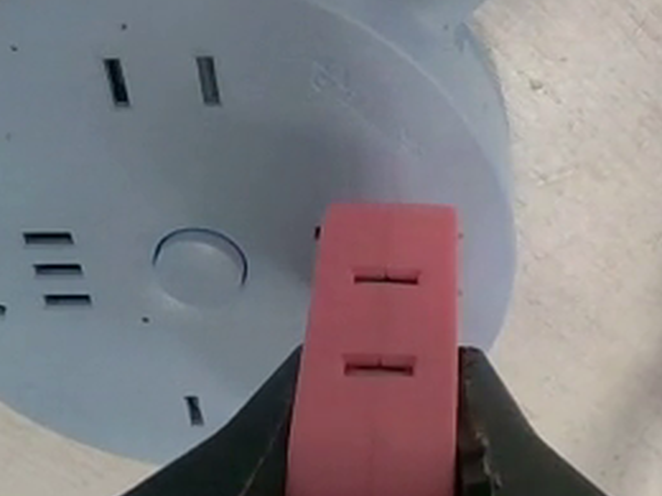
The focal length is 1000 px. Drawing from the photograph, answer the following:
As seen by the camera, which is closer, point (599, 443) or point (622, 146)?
point (622, 146)

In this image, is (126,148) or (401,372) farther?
(126,148)

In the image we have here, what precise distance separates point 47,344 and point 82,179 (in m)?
0.036

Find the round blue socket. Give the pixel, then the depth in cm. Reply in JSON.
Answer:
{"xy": [103, 232], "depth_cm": 15.7}

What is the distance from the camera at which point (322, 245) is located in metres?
0.117

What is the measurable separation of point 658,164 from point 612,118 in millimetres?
13

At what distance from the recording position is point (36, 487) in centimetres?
24.4

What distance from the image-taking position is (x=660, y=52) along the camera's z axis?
16.2 cm

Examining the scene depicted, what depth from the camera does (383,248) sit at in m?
0.116

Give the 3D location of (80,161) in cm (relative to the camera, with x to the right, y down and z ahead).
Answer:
(-3.6, -1.3, 14.9)

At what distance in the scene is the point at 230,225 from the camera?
0.507 ft

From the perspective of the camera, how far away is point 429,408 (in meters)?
0.099

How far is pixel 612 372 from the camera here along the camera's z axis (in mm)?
209

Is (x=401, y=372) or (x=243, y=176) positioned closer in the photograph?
(x=401, y=372)

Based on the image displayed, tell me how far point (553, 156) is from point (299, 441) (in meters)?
0.096

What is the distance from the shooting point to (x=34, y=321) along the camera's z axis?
17.0cm

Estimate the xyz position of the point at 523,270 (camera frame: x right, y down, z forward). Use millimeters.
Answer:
(38, 4, 193)

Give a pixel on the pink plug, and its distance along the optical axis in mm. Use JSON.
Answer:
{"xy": [375, 398], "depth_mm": 100}

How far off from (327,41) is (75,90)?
36 mm
